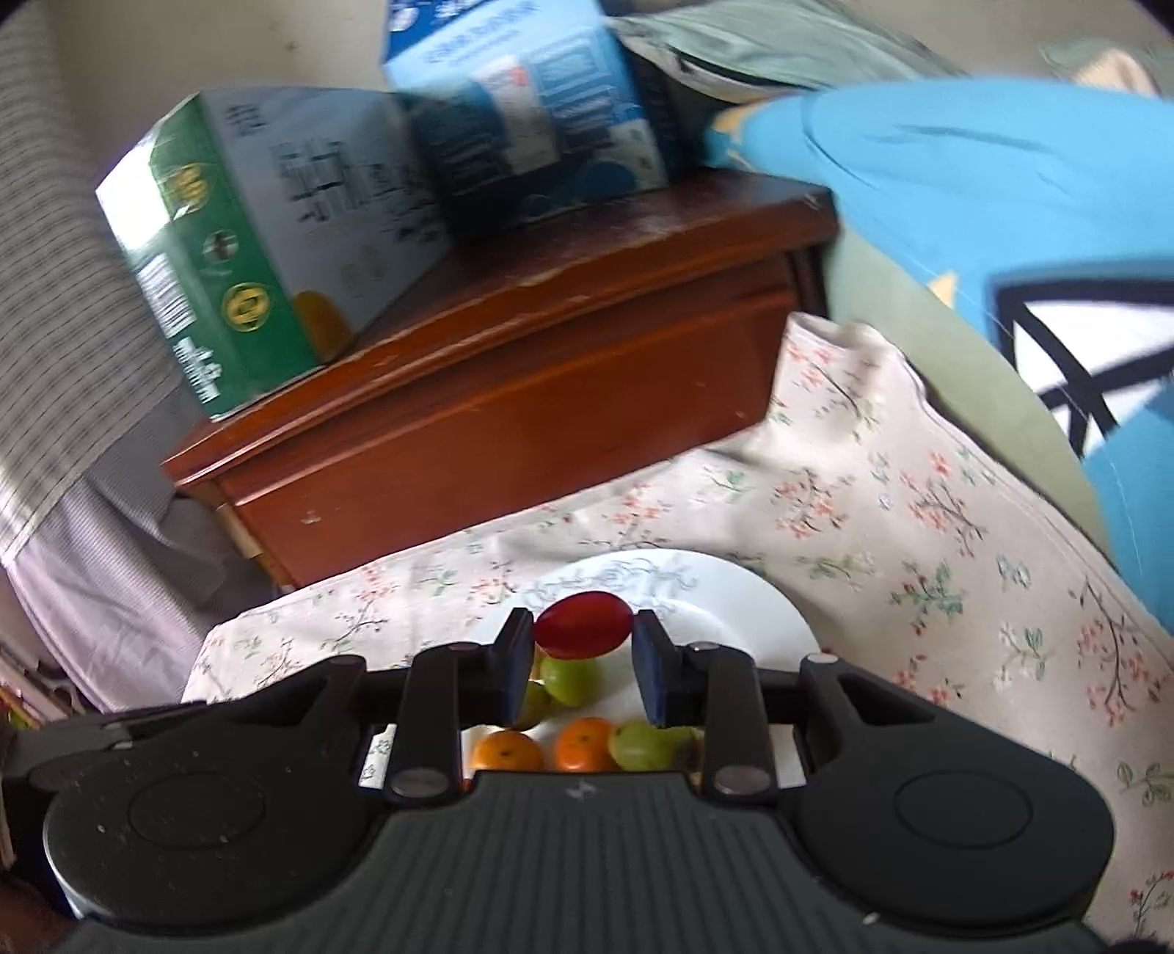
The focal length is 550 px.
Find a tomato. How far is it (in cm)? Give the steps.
Pixel: (585, 624)
Opposite edges: (577, 594), (589, 658)
Span in the image = sqrt((589 - 577)**2 + (658 - 594)**2) = 65 px
True span ~ 1.7 cm
Depth = focal length * true span / span in the image = 550 * 1.7 / 65 = 14.4 cm
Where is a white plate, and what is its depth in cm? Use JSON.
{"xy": [703, 597], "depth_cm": 28.1}
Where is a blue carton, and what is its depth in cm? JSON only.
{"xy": [532, 114], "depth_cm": 40.9}
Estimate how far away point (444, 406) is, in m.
0.334
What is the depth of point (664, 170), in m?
0.413
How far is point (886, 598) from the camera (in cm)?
24.0
